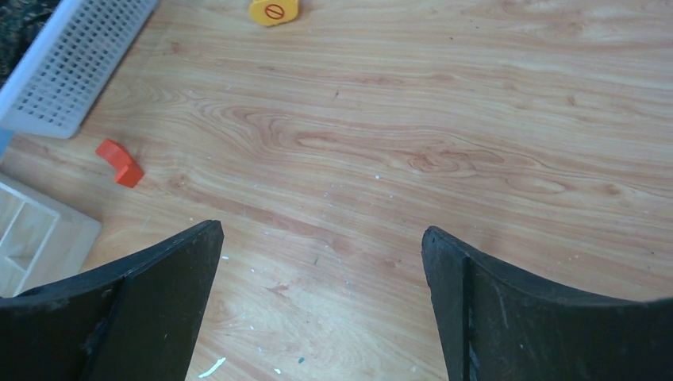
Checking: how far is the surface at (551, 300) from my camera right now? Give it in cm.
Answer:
6.5 centimetres.
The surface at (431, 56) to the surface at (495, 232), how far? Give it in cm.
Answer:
19.1 centimetres.
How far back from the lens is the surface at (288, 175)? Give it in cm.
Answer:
36.7 centimetres.
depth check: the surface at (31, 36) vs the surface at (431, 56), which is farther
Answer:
The surface at (31, 36).
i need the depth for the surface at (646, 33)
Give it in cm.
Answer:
28.8 centimetres.
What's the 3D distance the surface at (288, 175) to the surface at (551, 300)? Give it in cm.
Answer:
31.7 centimetres.
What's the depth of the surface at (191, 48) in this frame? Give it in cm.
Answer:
49.3 centimetres.
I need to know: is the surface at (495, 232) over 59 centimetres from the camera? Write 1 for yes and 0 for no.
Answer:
0
